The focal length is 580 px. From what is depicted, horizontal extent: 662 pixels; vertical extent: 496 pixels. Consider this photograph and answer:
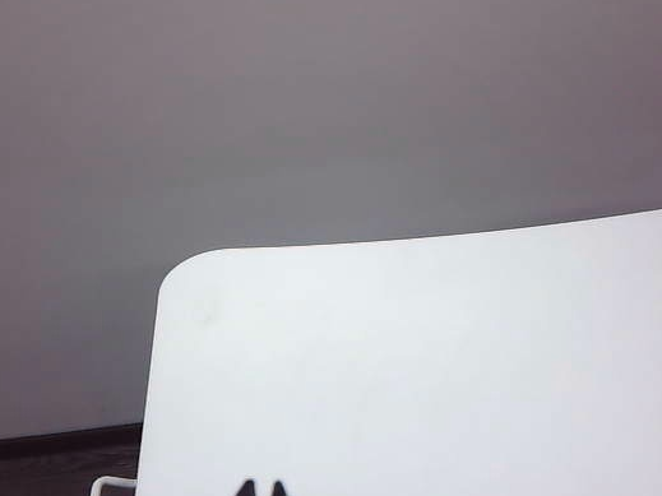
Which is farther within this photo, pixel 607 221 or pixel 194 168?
pixel 194 168

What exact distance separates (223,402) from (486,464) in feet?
0.523

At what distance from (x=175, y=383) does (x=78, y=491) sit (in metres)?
0.951

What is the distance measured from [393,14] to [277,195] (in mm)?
289

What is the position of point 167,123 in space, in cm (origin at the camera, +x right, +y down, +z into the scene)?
(-21.4, -16.3, 76.1)

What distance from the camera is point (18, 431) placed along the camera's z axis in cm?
112.2

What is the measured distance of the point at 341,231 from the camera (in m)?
0.900

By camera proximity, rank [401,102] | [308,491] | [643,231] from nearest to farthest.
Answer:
1. [308,491]
2. [643,231]
3. [401,102]

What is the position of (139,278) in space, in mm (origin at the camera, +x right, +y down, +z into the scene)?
(-305, 49, 915)

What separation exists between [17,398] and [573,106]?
1.061m

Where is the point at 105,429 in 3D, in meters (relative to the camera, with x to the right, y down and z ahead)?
(-0.455, 0.365, 1.147)

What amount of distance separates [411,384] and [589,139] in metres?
0.628

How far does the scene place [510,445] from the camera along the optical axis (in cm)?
32.4

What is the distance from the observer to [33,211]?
0.817 meters

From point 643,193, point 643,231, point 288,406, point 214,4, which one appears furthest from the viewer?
point 643,193

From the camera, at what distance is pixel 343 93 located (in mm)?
764

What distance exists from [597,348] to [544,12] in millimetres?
506

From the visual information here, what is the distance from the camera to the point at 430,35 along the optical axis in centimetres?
73.1

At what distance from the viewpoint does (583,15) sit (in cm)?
73.9

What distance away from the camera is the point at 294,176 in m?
0.831

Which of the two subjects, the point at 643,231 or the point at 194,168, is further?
the point at 194,168

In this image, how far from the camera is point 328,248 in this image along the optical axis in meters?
0.483

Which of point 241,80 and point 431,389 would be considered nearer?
point 431,389
